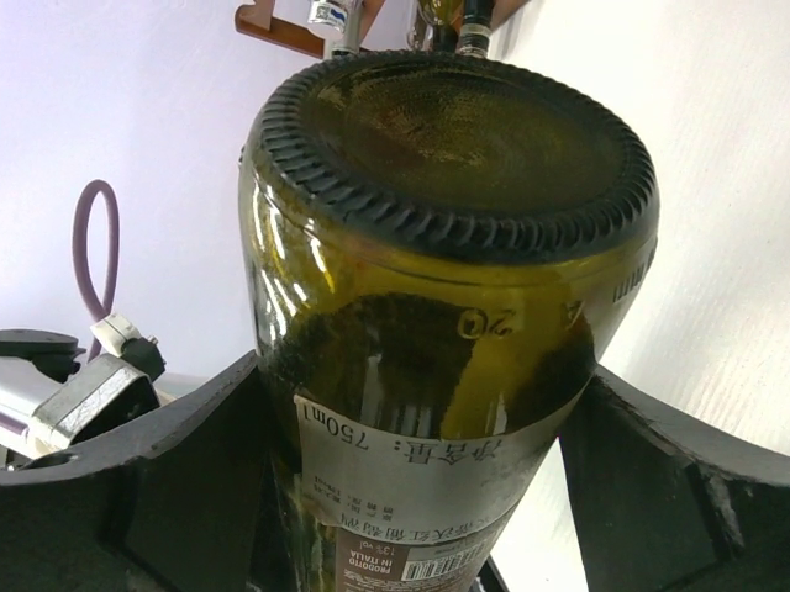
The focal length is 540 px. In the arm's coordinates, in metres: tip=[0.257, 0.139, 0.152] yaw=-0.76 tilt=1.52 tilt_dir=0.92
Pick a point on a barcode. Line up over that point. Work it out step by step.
Barcode: at (420, 570)
Going straight down, the gripper lands at: (780, 425)
Gap right in the picture ≈ -0.001 m
Gap up in the picture ≈ -0.054 m
Picture right, in the arm's axes = (cos(yaw), sin(yaw)) = (cos(-0.76), sin(-0.76)) = (0.725, -0.689)
Picture up, in the arm's axes = (-sin(yaw), cos(yaw)) = (0.689, 0.725)
Move = gap right × picture right + gap up × picture up = -0.001 × (0.725, -0.689) + (-0.054) × (0.689, 0.725) = (-0.038, -0.038) m
Target = tip + move = (0.257, 0.139) + (-0.038, -0.038) = (0.219, 0.101) m
Length of the move = √((-0.038)² + (-0.038)²) = 0.054 m
Lined up already (within 0.02 m)? 0.054 ≥ 0.02, so no
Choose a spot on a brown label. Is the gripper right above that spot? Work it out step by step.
Brown label: at (380, 566)
Going straight down, the gripper lands at: (780, 425)
Gap right in the picture ≈ -0.003 m
Gap up in the picture ≈ -0.053 m
Picture right, in the arm's axes = (cos(yaw), sin(yaw)) = (cos(-0.76), sin(-0.76)) = (0.725, -0.689)
Picture up, in the arm's axes = (-sin(yaw), cos(yaw)) = (0.689, 0.725)
Move = gap right × picture right + gap up × picture up = -0.003 × (0.725, -0.689) + (-0.053) × (0.689, 0.725) = (-0.039, -0.036) m
Target = tip + move = (0.257, 0.139) + (-0.039, -0.036) = (0.218, 0.103) m
Length of the move = √((-0.039)² + (-0.036)²) = 0.053 m
Lined up (within 0.02 m)? 0.053 ≥ 0.02, so no
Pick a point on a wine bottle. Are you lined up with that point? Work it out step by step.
Wine bottle: at (449, 196)
Going straight down, the gripper lands at: (780, 425)
Gap right in the picture ≈ 0.075 m (measured parallel to the ground, though from here the point appears left of the landing spot)
Gap up in the picture ≈ -0.014 m (measured parallel to the ground, though from here the point appears above the landing spot)
Picture right, in the arm's axes = (cos(yaw), sin(yaw)) = (cos(-0.76), sin(-0.76)) = (0.725, -0.689)
Picture up, in the arm's axes = (-sin(yaw), cos(yaw)) = (0.689, 0.725)
Move = gap right × picture right + gap up × picture up = 0.075 × (0.725, -0.689) + (-0.014) × (0.689, 0.725) = (0.045, -0.062) m
Target = tip + move = (0.257, 0.139) + (0.045, -0.062) = (0.302, 0.077) m
Length of the move = √(0.045² + (-0.062)²) = 0.077 m
Lined up (within 0.02 m)? 0.077 ≥ 0.02, so no
